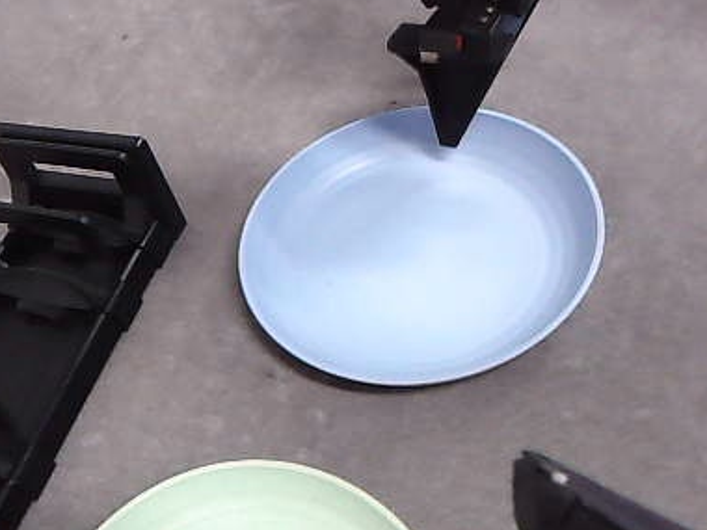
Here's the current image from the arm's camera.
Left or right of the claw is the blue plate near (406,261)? Right
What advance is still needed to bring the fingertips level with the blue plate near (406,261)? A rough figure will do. 35 centimeters
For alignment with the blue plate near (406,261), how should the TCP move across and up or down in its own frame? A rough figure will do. Right by 10 centimeters, down by 7 centimeters
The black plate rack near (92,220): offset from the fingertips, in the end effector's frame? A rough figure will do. Left by 9 centimeters, down by 5 centimeters, forward by 39 centimeters
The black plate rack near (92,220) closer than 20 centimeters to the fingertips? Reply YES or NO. NO
